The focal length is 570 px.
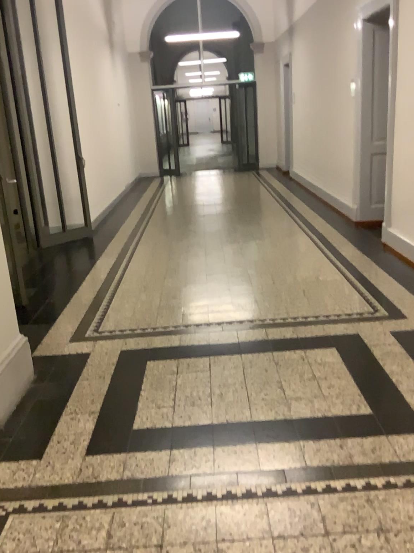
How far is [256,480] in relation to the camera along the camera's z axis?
7.93 feet

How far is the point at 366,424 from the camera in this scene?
2.80 meters

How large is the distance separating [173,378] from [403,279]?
8.05 ft

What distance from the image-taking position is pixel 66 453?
271cm

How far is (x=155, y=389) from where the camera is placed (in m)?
3.29

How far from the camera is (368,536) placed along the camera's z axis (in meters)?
2.07

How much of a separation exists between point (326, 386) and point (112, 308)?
2.16 m

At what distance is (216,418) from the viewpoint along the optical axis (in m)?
2.94

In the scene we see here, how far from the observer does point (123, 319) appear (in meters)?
4.48

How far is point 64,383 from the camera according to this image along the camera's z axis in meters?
3.46

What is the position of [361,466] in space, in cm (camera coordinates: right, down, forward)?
(67, 83, 247)

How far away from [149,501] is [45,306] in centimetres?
288

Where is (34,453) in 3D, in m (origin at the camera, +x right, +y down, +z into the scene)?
(-0.83, 0.85, 2.73)

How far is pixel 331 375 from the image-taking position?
3.33 meters

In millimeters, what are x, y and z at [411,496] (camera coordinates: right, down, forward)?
(816, 876, 2260)
